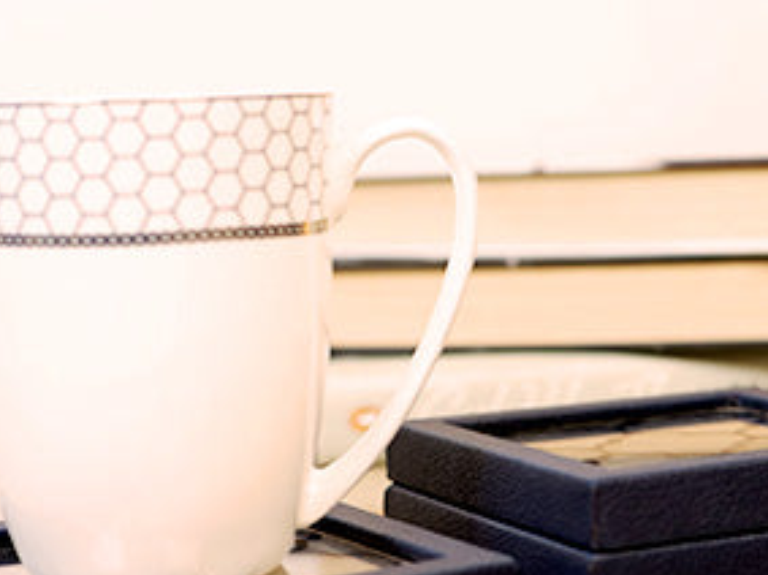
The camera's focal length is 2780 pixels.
How long do you think the mug handle is?
A) 6 cm
B) 9 cm

B) 9 cm

To grasp the mug handle, what opening width is needed?
A) 2 cm
B) 4 cm

B) 4 cm

Measure how far the white ceramic mug near [169, 326] and the mug handle near [438, 321] are from each other.
A) 7 cm
B) 15 cm
C) 10 cm
D) 21 cm

A) 7 cm

